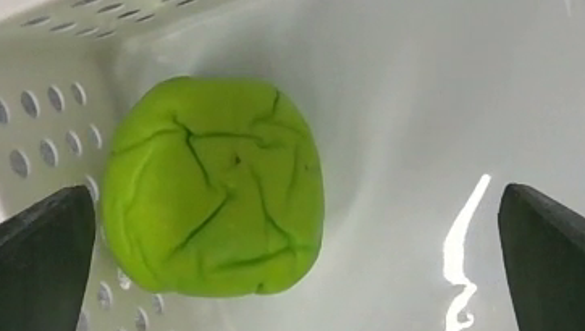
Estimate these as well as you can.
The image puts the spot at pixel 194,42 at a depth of twenty-four centimetres.
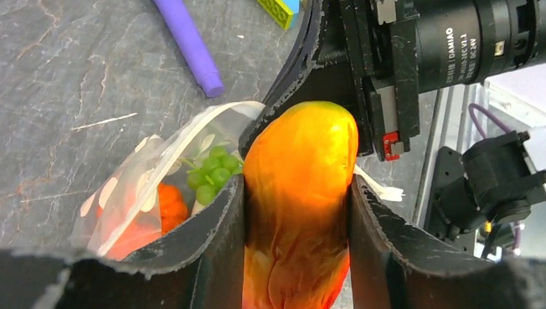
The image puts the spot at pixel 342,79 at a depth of eighteen centimetres.
